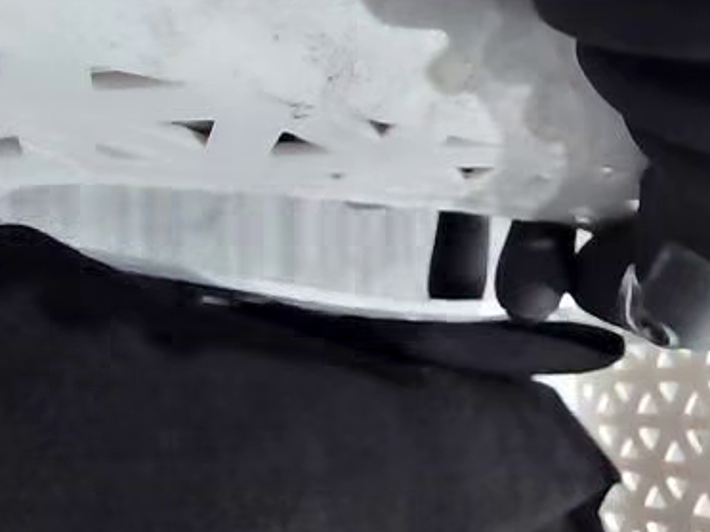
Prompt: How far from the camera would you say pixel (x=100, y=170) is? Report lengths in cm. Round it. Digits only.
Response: 9

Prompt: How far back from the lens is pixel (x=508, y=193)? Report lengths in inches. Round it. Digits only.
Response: 4

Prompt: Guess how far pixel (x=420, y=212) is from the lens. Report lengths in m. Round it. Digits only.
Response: 0.14

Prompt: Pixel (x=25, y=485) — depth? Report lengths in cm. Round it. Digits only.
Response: 10

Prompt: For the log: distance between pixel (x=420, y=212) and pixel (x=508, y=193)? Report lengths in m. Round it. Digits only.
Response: 0.04

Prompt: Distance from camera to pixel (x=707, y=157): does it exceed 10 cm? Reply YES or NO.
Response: NO

